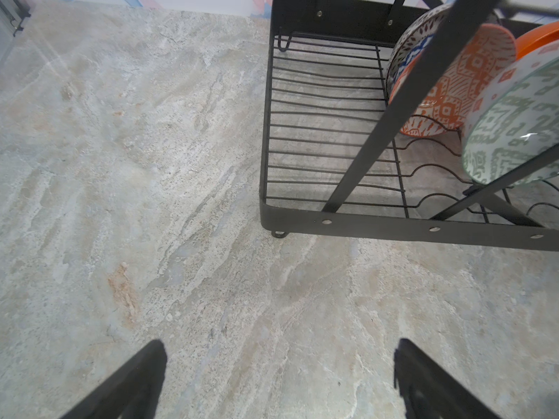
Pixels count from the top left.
Q: The green-patterned bowl seen at (540,109), relative to the gripper: left side or right side? Format: JSON
A: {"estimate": "right"}
Q: Is the gripper going to be short of the green-patterned bowl seen at (540,109) even after moving 20 cm in the direction it points? Format: JSON
A: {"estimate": false}
Q: vertical distance from gripper axis to the green-patterned bowl seen at (540,109) (gripper frame) (cm)? Format: JSON Positive means up.
A: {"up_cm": 7}
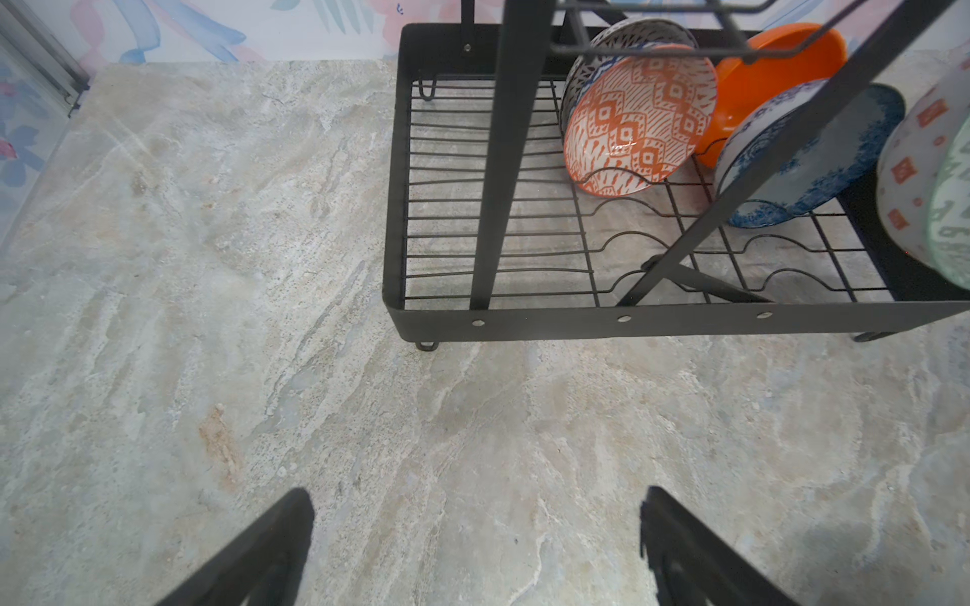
Q: The orange-patterned bowl seen at (638,121), relative to the gripper: left side or right side? Format: JSON
A: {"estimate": "right"}
Q: Is the gripper going to be short of the orange-patterned bowl seen at (638,121) even after moving 13 cm in the direction it points? Format: JSON
A: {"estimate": true}
Q: vertical distance from gripper axis to the orange-patterned bowl seen at (638,121) (gripper frame) (cm)? Format: JSON Count up as positive.
A: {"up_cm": 9}
